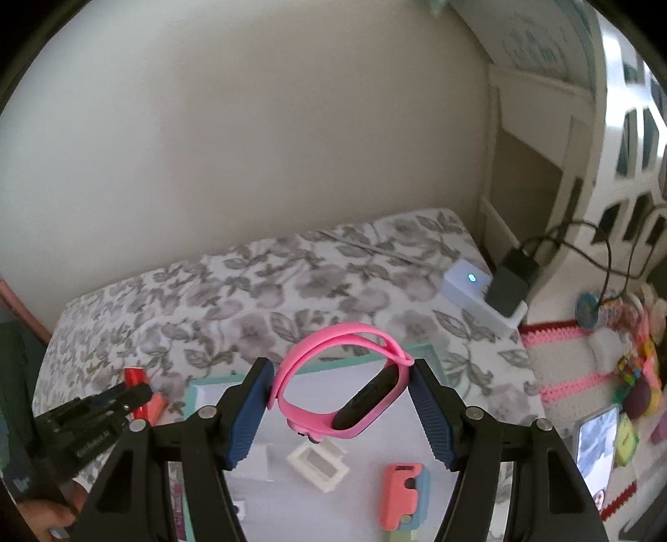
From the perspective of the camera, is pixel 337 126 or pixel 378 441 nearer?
pixel 378 441

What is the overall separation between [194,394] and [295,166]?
0.381 metres

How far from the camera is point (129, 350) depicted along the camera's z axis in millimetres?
340

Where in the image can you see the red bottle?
[136,377]

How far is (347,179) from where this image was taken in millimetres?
421

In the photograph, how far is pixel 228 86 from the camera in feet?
0.903

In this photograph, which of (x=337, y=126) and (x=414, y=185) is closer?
(x=337, y=126)

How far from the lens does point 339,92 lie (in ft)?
1.002

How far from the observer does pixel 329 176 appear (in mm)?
415

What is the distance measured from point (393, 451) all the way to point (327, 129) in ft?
1.470

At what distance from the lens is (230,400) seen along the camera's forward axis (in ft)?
0.252

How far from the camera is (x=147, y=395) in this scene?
16.5 centimetres

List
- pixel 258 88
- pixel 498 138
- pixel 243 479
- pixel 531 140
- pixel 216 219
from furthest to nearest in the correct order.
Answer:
pixel 216 219
pixel 498 138
pixel 258 88
pixel 531 140
pixel 243 479

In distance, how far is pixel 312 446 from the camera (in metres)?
0.209

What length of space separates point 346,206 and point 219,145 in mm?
259

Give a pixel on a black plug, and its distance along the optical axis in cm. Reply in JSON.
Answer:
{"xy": [508, 291], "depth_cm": 22.4}

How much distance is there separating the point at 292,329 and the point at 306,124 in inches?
12.49

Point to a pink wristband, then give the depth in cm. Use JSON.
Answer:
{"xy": [334, 363], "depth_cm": 26.0}

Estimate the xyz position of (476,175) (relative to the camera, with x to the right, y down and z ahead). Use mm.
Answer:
(269, -230, 407)

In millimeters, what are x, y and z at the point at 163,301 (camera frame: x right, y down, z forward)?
(-337, 14, 413)
